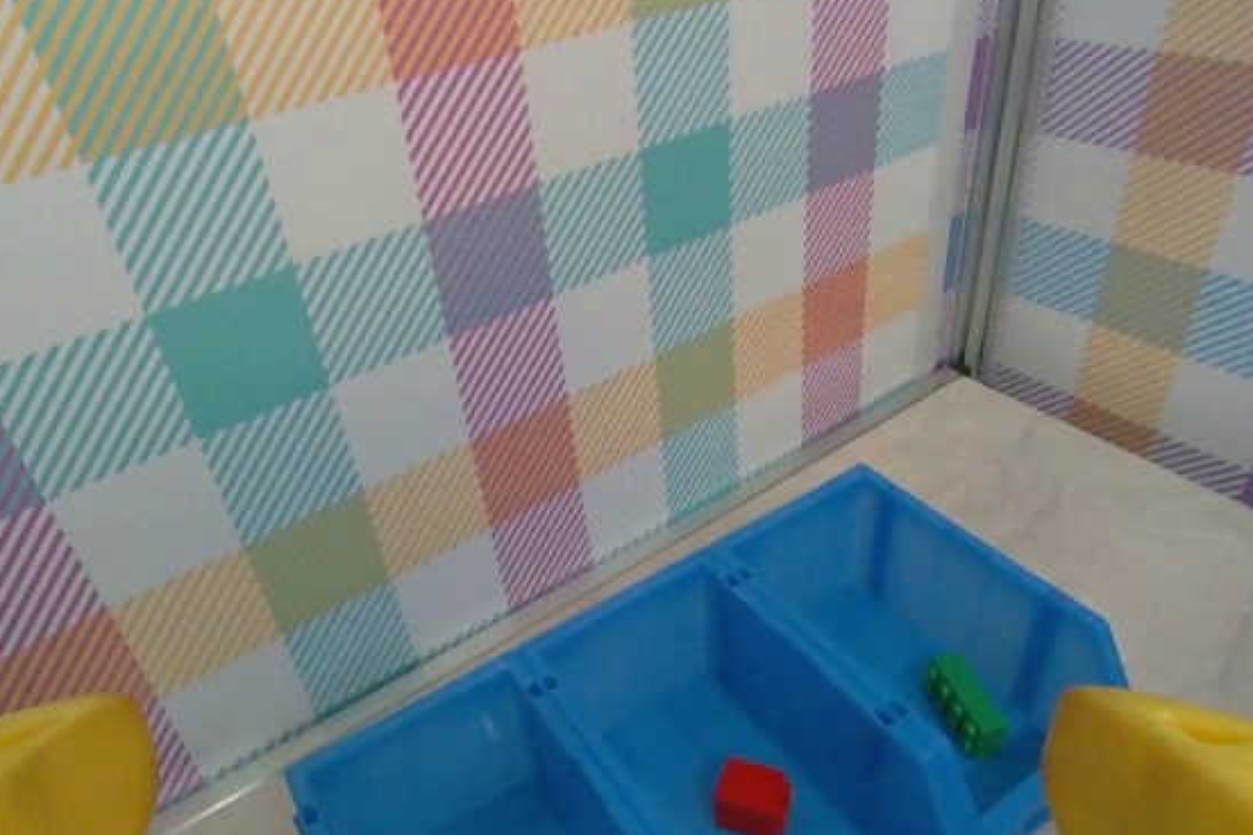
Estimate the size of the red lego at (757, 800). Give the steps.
Physical size ≈ 4.4 cm
Endpoints: (718, 791), (789, 808)
Size in the image = √((789 − 718)² + (808 − 791)²) = 73 px
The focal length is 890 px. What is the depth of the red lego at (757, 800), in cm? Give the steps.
Distance = focal length × physical size / size in the image = 890 × 4.4 / 73 = 53.6 cm
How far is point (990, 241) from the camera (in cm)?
92.2
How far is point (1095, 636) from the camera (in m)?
0.540
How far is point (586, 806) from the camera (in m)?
0.511
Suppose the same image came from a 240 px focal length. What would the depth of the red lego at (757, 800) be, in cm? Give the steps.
Distance = focal length × physical size / size in the image = 240 × 4.4 / 73 = 14.5 cm
